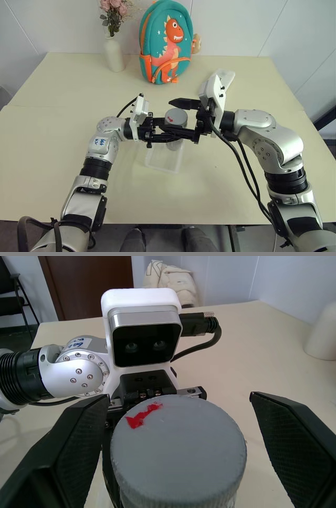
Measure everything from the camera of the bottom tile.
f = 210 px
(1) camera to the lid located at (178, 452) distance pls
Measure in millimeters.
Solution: Roughly 68 mm.
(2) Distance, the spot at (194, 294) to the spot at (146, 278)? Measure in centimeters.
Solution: Around 34.7 cm, point to point.
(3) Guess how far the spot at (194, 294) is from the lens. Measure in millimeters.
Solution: 1193 mm or so.
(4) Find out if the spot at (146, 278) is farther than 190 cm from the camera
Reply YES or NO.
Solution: NO.
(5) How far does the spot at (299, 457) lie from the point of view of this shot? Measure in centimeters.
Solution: I'd say 6.7 cm.
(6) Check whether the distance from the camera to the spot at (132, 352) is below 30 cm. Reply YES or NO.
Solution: YES.
